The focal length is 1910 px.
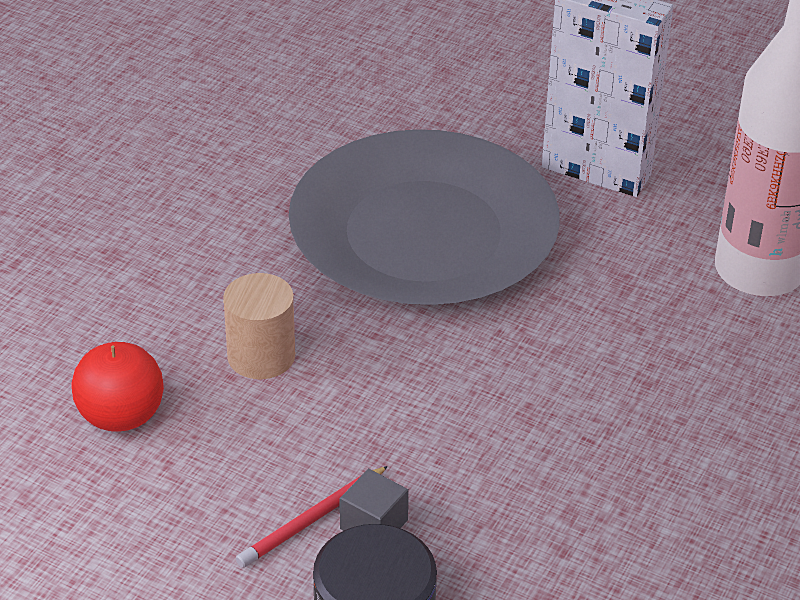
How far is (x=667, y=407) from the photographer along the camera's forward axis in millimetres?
1478

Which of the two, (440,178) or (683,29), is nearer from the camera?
(440,178)

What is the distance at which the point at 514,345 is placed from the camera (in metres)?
1.53

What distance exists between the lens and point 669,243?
1.62 meters

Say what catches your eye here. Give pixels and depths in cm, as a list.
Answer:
- cylinder (259, 325): 145.6 cm
- plate (424, 217): 163.5 cm

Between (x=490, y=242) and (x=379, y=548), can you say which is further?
(x=490, y=242)

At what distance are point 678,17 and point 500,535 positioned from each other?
2.261 feet

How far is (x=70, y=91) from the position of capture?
5.795 feet

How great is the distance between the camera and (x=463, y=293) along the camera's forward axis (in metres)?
1.54

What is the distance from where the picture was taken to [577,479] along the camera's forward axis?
1.42 meters

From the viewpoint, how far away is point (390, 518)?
4.462ft

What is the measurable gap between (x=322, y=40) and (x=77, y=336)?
45.0 centimetres

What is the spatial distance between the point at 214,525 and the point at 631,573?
301mm

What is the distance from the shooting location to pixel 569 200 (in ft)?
5.45

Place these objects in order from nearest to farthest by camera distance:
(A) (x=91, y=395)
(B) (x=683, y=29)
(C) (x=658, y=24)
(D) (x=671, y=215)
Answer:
1. (A) (x=91, y=395)
2. (C) (x=658, y=24)
3. (D) (x=671, y=215)
4. (B) (x=683, y=29)

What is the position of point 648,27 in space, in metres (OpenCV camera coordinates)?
(0.201, -0.220, 1.547)

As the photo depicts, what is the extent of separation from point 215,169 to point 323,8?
26.7cm

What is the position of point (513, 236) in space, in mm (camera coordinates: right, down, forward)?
(96, -53, 1612)
